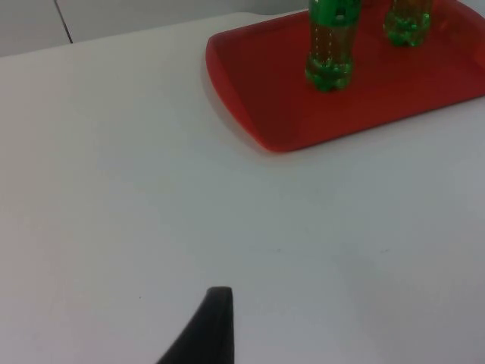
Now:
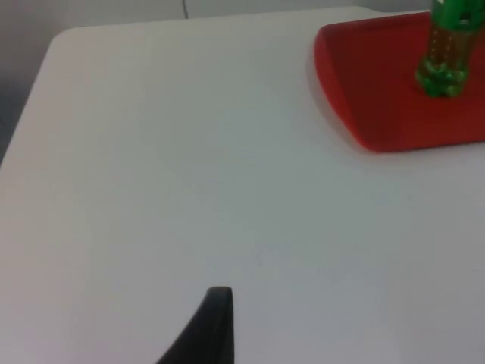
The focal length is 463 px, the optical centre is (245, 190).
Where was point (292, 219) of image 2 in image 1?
[210, 233]
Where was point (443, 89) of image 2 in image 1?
[332, 82]
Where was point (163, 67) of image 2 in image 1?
[51, 97]
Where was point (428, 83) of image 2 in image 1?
[318, 79]
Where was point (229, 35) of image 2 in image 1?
[117, 55]
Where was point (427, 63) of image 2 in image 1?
[313, 60]
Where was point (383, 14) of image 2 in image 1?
[267, 17]
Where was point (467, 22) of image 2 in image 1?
[342, 17]
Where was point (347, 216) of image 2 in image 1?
[263, 220]
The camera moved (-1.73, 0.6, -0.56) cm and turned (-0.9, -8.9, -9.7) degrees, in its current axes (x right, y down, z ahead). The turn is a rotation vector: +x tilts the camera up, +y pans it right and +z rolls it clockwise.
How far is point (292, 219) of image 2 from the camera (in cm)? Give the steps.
Match in image 1: (210, 233)
Lens distortion: small
With the camera's turn undone = (210, 233) rotated by (0.9, 8.9, 9.7) degrees = (276, 225)
Shift in x = 276 − 292 = -16 px
Pixels from centre = 276 − 245 = 31 px
Depth = (focal length × move right − pixels from centre × move ahead) / shift = (463 × (-1.73) − 31 × (-0.56)) / (-16) = (-800.99 − (-17.36)) / (-16) = -783.63 / (-16) = 49.0 cm
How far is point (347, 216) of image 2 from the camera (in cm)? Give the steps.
Match in image 1: (263, 220)
Lens distortion: small
With the camera's turn undone = (263, 220) rotated by (0.9, 8.9, 9.7) degrees = (331, 222)
Shift in x = 331 − 347 = -16 px
Pixels from centre = 331 − 245 = 86 px
Depth = (focal length × move right − pixels from centre × move ahead) / shift = (463 × (-1.73) − 86 × (-0.56)) / (-16) = (-800.99 − (-48.16)) / (-16) = -752.83 / (-16) = 47.1 cm
